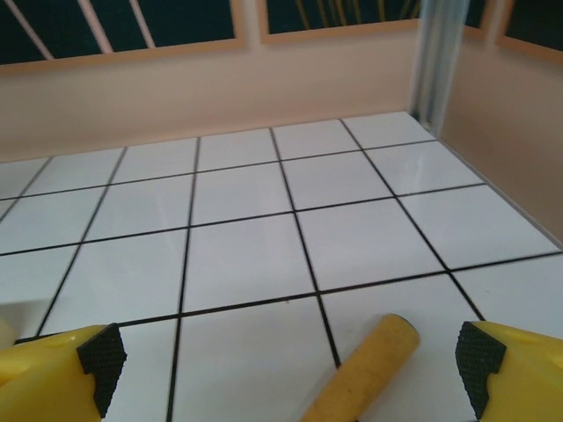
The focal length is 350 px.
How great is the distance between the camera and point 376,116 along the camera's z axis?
49.0cm

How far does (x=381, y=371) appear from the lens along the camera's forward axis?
18.5 cm

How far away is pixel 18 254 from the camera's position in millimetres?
312

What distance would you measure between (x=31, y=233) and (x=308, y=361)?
0.974ft

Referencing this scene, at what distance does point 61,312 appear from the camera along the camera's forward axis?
0.838 ft

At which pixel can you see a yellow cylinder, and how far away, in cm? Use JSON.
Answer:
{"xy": [362, 373], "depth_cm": 18.3}

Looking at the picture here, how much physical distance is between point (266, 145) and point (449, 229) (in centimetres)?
24.4

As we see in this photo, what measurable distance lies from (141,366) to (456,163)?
0.357 meters

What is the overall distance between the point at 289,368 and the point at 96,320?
0.144 m

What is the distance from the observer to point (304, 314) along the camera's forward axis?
0.783ft

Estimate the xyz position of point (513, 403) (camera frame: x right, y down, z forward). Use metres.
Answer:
(0.048, 0.039, 0.072)

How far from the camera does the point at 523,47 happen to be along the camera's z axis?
35.1 cm

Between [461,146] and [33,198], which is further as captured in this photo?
[461,146]

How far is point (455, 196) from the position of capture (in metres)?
0.332

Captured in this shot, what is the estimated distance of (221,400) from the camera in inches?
7.74

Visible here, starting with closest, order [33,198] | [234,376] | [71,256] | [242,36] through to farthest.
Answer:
[234,376] → [71,256] → [33,198] → [242,36]

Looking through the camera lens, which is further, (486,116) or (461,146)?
(461,146)

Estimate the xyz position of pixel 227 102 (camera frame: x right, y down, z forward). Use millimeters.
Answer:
(-77, -160, 493)
